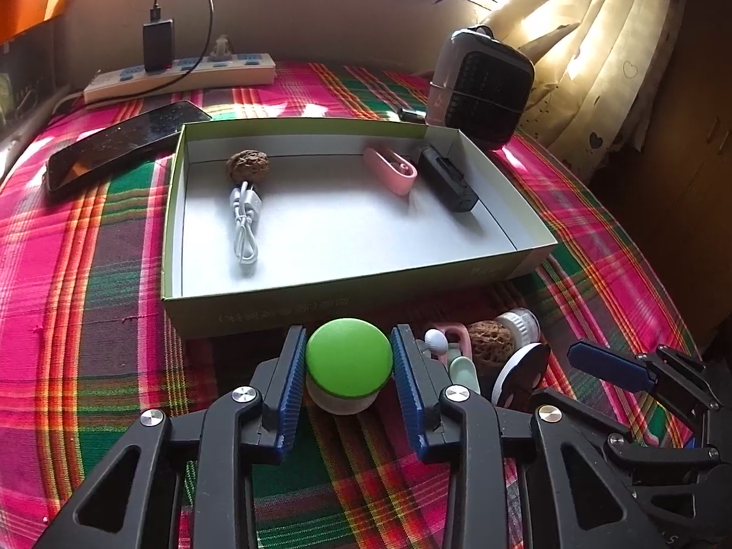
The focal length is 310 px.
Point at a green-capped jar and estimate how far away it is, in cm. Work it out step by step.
Location: (349, 364)
Edges: (306, 366), (392, 366)
Apparent span = 392 - 306 = 86 px
True span ≈ 2.9 cm
Distance = focal length · true span / apparent span = 310 · 2.9 / 86 = 10.5 cm
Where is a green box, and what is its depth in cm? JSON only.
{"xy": [257, 311], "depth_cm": 12.7}
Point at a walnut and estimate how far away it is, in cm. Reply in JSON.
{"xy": [247, 166], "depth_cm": 18.7}
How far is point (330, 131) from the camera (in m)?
0.232
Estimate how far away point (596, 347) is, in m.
0.127
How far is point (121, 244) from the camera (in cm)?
15.5
